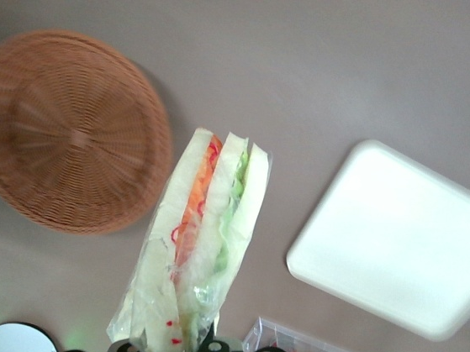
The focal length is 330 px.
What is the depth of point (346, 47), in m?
0.47
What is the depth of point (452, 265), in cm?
57.8
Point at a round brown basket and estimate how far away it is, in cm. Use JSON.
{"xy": [67, 130], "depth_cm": 49.6}
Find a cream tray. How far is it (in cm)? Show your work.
Location: (398, 244)
Opposite edges: (369, 311), (442, 176)
Size in the image = √((442 - 369)² + (311 - 176)²) = 153 px
Physical size ≈ 27.1 cm
Depth = focal length × physical size / size in the image = 330 × 27.1 / 153 = 58.5 cm
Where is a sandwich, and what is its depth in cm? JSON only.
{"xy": [206, 239], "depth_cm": 12.9}
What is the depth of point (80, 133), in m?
0.50
